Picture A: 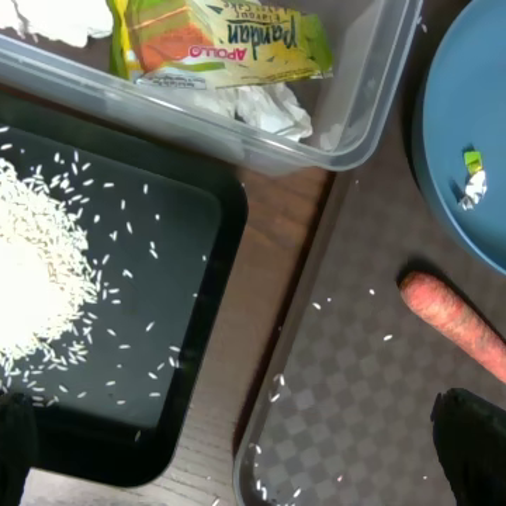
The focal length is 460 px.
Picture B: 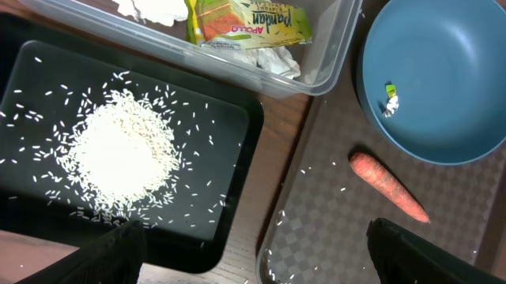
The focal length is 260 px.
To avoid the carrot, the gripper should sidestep left.
